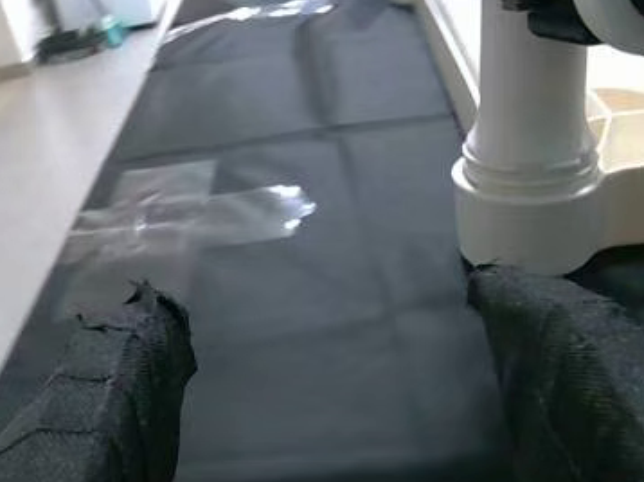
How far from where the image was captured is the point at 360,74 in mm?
534

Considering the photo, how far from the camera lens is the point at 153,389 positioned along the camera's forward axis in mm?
85

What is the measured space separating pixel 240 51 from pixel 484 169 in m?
0.397

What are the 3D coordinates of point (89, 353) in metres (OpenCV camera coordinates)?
(-0.025, 0.012, 0.080)

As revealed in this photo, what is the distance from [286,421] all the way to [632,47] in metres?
0.148

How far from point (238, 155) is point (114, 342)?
1.150 ft

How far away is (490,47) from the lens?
0.850 ft

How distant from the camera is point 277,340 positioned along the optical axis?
26.9 cm

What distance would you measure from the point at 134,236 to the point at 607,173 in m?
0.214

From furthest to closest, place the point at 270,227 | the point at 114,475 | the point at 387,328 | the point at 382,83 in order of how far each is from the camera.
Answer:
1. the point at 382,83
2. the point at 270,227
3. the point at 387,328
4. the point at 114,475

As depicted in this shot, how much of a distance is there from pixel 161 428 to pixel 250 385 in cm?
16.5

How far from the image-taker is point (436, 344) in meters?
0.257

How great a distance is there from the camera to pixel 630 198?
29.0cm

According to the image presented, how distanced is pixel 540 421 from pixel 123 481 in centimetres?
4.6

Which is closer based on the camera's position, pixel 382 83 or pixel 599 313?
pixel 599 313

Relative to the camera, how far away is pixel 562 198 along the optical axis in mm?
277

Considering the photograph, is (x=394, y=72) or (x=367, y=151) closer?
(x=367, y=151)

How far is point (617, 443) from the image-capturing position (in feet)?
0.223

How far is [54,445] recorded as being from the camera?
66 mm

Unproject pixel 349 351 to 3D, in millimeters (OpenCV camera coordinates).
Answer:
(10, 39, 259)

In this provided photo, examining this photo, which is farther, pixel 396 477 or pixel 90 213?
pixel 90 213

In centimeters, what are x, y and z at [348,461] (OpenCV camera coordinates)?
(0.8, 6.5, 21.7)

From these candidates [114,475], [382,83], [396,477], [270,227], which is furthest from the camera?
[382,83]
